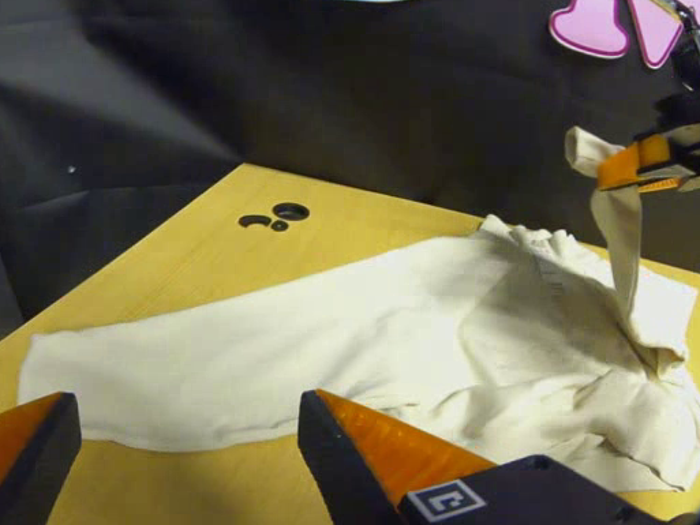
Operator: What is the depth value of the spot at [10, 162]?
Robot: Its depth is about 52.8 cm.
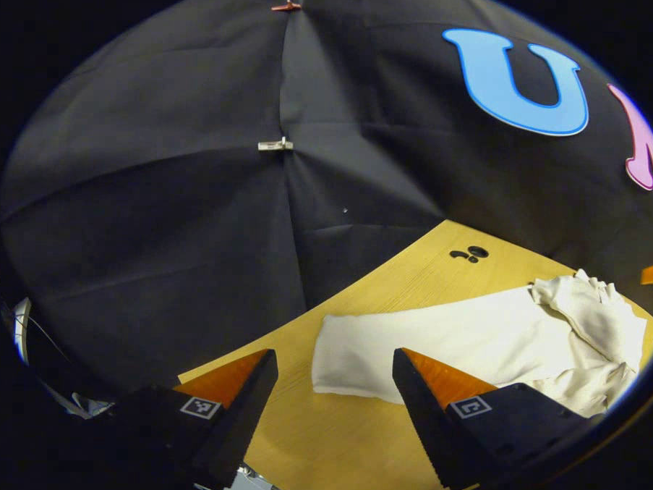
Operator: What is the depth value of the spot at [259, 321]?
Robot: Its depth is about 67.3 cm.
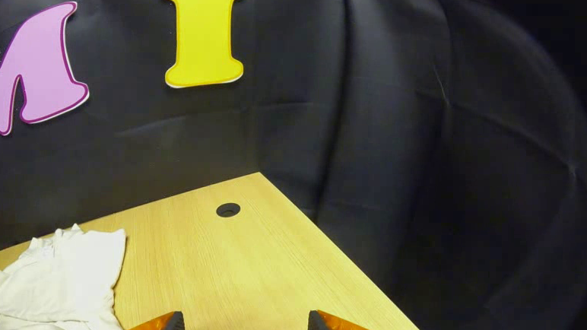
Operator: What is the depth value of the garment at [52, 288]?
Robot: Its depth is about 22.6 cm.
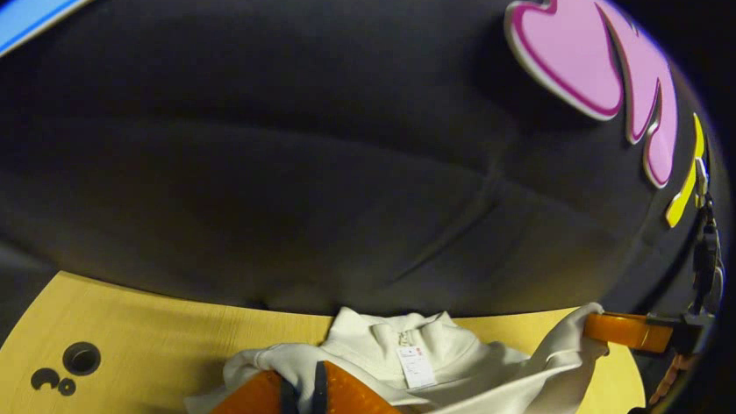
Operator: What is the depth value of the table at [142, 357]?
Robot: Its depth is about 17.9 cm.
